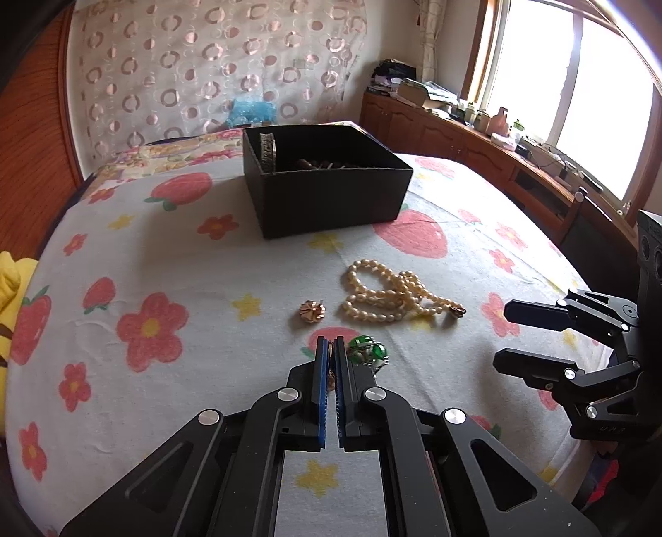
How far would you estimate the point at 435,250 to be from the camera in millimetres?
215

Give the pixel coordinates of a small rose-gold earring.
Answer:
(313,310)

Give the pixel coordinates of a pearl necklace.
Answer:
(393, 298)

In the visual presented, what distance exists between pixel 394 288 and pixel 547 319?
0.123 metres

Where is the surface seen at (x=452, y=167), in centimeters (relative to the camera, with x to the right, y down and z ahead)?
(22.3, -20.6, 39.3)

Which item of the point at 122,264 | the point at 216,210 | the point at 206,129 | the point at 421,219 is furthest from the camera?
the point at 206,129

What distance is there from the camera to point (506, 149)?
100.8 centimetres

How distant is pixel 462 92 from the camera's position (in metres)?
1.346

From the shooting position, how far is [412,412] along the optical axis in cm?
6.7

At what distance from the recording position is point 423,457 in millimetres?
49

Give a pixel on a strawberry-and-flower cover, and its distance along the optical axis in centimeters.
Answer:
[145, 289], 14.6 centimeters

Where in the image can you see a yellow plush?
(10, 298)

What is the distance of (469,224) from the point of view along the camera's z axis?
0.260 meters

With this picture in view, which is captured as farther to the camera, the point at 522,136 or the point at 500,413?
the point at 522,136

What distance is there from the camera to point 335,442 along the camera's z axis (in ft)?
0.349

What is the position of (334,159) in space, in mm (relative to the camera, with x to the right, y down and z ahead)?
(5, -143, 277)

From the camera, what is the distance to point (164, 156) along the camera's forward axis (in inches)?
35.68

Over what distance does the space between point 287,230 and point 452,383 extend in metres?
0.160

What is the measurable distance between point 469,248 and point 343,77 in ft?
7.060

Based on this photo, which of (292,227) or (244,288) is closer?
(244,288)

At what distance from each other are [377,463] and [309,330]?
0.084 m

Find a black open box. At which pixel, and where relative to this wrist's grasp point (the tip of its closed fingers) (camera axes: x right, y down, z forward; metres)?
(331, 193), offset (0.001, -0.100, 0.052)
